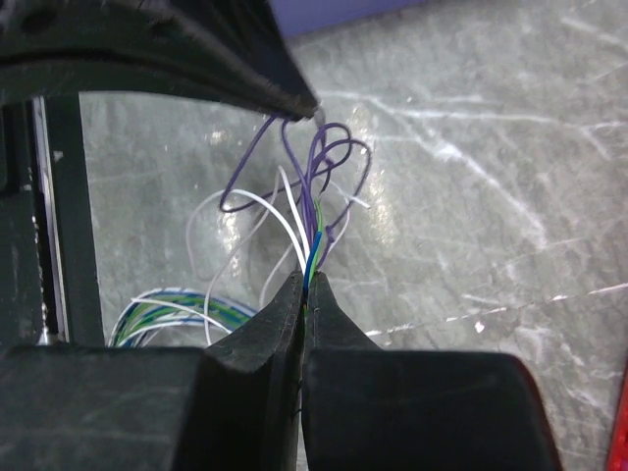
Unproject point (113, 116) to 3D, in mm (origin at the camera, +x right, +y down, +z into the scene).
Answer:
(-158, -89, 290)

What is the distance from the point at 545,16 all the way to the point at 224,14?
0.260 meters

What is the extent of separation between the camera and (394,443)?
2.9 centimetres

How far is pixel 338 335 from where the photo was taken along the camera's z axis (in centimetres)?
8.5

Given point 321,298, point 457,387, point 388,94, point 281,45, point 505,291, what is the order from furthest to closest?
point 388,94
point 505,291
point 281,45
point 321,298
point 457,387

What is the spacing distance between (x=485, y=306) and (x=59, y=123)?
1.129 feet

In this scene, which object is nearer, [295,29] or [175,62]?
[175,62]

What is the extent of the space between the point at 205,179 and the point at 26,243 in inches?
5.52

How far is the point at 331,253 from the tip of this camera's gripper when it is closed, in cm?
11.8

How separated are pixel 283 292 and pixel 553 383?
8.72 inches

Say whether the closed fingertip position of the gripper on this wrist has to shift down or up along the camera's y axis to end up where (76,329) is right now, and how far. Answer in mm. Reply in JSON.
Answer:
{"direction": "down", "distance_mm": 50}

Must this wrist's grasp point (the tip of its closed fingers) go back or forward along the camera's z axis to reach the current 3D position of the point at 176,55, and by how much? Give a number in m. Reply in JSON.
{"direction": "back", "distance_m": 0.031}

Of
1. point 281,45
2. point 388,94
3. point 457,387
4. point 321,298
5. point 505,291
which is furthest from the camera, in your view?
point 388,94

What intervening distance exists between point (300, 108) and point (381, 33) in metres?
0.161

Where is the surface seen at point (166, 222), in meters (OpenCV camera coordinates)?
(-0.111, -0.008, 0.276)

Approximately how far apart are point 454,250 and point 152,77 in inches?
8.25

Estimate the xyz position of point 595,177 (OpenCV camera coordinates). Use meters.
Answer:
(0.188, -0.039, 0.262)

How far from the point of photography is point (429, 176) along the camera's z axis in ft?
0.882

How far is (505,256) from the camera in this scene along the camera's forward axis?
259mm

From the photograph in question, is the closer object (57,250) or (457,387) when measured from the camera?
(457,387)

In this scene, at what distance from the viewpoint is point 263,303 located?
0.866 ft

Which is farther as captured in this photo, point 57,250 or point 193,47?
point 57,250

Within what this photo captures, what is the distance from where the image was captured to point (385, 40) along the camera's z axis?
0.284 metres

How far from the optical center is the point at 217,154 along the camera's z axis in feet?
0.920

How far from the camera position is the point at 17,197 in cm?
28.4

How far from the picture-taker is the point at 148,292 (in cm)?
25.9

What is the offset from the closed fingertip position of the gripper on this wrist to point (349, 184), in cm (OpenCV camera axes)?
(2.5, -5.3, 12.2)
